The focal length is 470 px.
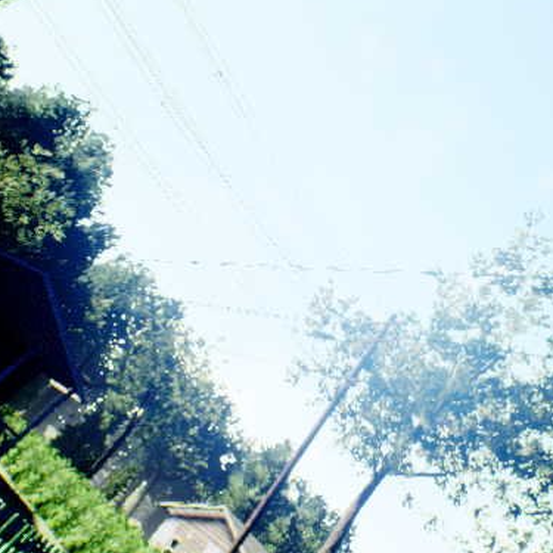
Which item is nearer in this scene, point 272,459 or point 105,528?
point 105,528

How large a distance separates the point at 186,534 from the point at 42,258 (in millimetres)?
37568

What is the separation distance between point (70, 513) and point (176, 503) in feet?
47.9

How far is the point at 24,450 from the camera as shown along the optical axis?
35.3 metres

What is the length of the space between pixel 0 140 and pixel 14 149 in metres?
3.44

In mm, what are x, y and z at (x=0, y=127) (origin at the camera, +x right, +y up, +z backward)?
(-37429, 21551, -70804)

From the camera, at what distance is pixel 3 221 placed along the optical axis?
218 feet

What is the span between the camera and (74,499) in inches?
1100

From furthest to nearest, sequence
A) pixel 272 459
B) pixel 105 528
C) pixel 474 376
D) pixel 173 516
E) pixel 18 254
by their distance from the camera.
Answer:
pixel 272 459 → pixel 18 254 → pixel 173 516 → pixel 105 528 → pixel 474 376

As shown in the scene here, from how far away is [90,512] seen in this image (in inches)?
1052

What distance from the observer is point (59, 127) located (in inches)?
3044

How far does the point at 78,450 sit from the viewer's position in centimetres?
8807

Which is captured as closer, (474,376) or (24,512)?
(474,376)

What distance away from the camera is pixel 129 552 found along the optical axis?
23.0m

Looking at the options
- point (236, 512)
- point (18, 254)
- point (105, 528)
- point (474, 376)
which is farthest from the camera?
point (236, 512)

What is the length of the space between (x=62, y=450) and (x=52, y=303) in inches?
2910

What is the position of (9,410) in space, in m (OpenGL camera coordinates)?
(-19.70, -9.72, -41.36)

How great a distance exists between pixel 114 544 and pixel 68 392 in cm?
698

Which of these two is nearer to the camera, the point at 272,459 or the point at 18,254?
the point at 18,254

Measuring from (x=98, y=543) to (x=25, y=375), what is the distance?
8.80m

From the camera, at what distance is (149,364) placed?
237 ft

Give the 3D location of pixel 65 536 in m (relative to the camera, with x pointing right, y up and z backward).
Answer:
(-9.65, -12.12, -26.24)

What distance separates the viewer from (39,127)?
75.2m
